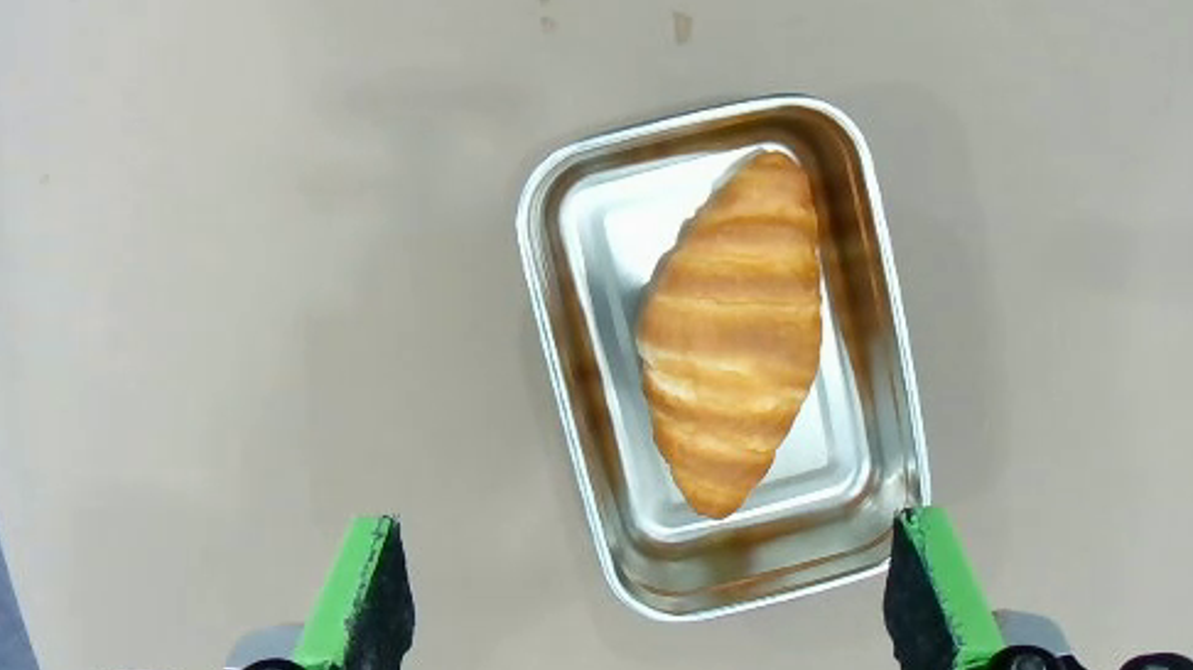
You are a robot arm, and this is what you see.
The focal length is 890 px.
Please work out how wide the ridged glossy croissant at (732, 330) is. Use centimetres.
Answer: 7.0 cm
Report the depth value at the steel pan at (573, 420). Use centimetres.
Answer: 34.2 cm
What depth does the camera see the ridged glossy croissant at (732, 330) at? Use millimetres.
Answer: 320 mm
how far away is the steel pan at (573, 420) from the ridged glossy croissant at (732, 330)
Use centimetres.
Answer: 7.3 cm
